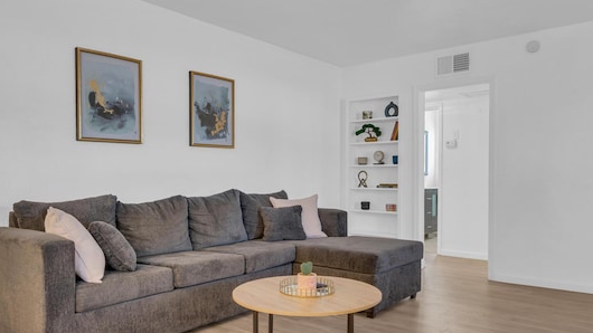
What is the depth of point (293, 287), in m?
2.477
